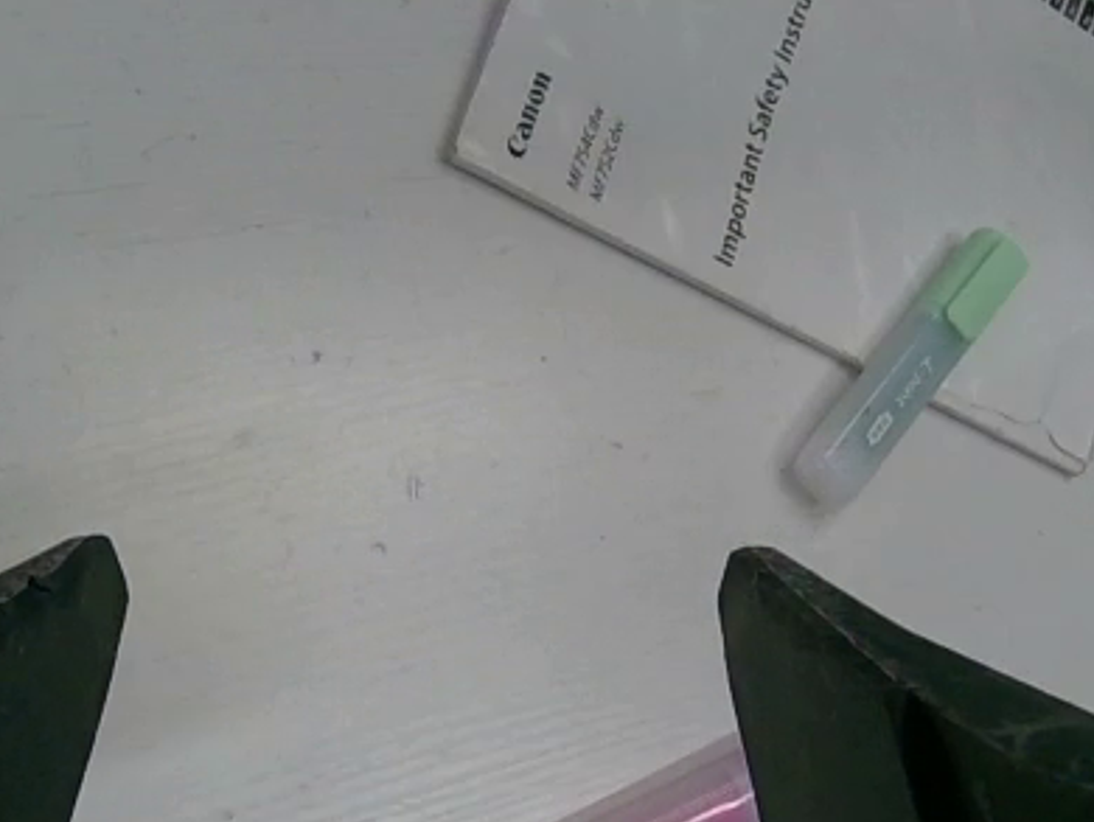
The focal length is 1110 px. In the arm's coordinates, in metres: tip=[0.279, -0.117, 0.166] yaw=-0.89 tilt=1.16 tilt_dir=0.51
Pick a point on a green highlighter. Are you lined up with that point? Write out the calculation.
Green highlighter: at (960, 301)
Spot straight below the gripper: (227, 639)
Error right in the picture ≈ 0.230 m
Error up in the picture ≈ 0.114 m
Picture right, in the arm's axes = (cos(yaw), sin(yaw)) = (cos(-0.89), sin(-0.89)) = (0.629, -0.777)
Picture up, in the arm's axes = (-sin(yaw), cos(yaw)) = (0.777, 0.629)
Move = error right * picture right + error up * picture up = 0.230 * (0.629, -0.777) + 0.114 * (0.777, 0.629) = (0.233, -0.107) m
Target = tip + move = (0.279, -0.117) + (0.233, -0.107) = (0.512, -0.224) m
Distance to move = sqrt(0.233^2 + (-0.107)^2) = 0.256 m
Lined up (within 0.02 m)? 0.256 >= 0.02, so no
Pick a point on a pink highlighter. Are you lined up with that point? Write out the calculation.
Pink highlighter: at (685, 814)
Spot straight below the gripper: (227, 639)
Error right in the picture ≈ 0.128 m
Error up in the picture ≈ -0.046 m
Picture right, in the arm's axes = (cos(yaw), sin(yaw)) = (cos(-0.89), sin(-0.89)) = (0.629, -0.777)
Picture up, in the arm's axes = (-sin(yaw), cos(yaw)) = (0.777, 0.629)
Move = error right * picture right + error up * picture up = 0.128 * (0.629, -0.777) + (-0.046) * (0.777, 0.629) = (0.045, -0.128) m
Target = tip + move = (0.279, -0.117) + (0.045, -0.128) = (0.324, -0.245) m
Distance to move = sqrt(0.045^2 + (-0.128)^2) = 0.136 m
Lined up (within 0.02 m)? 0.136 >= 0.02, so no
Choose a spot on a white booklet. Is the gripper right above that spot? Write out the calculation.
White booklet: at (778, 71)
Spot straight below the gripper: (227, 639)
Error right in the picture ≈ 0.172 m
Error up in the picture ≈ 0.193 m
Picture right, in the arm's axes = (cos(yaw), sin(yaw)) = (cos(-0.89), sin(-0.89)) = (0.629, -0.777)
Picture up, in the arm's axes = (-sin(yaw), cos(yaw)) = (0.777, 0.629)
Move = error right * picture right + error up * picture up = 0.172 * (0.629, -0.777) + 0.193 * (0.777, 0.629) = (0.258, -0.012) m
Target = tip + move = (0.279, -0.117) + (0.258, -0.012) = (0.537, -0.129) m
Distance to move = sqrt(0.258^2 + (-0.012)^2) = 0.258 m
Lined up (within 0.02 m)? 0.258 >= 0.02, so no
